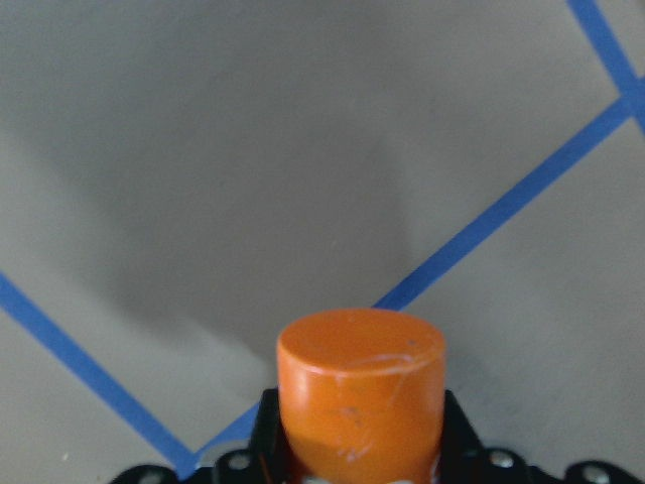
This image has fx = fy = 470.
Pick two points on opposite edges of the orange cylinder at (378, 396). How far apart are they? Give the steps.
True size: about 4.7 cm
Edge pixels: (279, 396), (443, 396)
Size in the image = 443 - 279 = 164 px
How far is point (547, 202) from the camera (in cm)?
19.6
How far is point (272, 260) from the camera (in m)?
0.186
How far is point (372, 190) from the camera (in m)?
0.186
